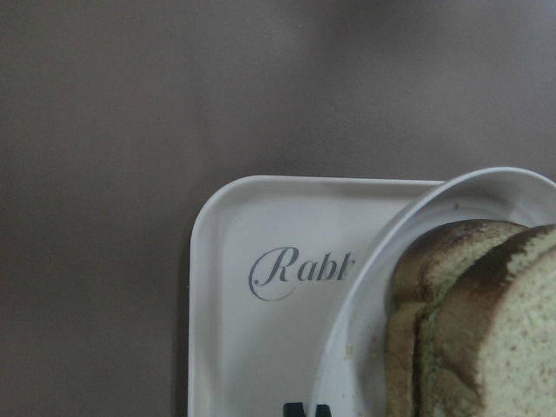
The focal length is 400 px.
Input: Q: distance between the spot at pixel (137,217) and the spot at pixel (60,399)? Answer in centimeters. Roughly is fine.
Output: about 9 cm
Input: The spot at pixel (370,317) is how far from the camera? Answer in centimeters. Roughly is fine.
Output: about 18 cm
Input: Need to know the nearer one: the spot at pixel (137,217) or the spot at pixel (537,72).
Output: the spot at pixel (137,217)
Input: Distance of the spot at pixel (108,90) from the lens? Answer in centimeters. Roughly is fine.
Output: about 20 cm
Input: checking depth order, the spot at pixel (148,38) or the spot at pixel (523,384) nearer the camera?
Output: the spot at pixel (523,384)
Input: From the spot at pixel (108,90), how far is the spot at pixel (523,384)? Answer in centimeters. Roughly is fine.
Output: about 22 cm
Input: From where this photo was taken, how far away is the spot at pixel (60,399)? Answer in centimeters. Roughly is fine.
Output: about 18 cm
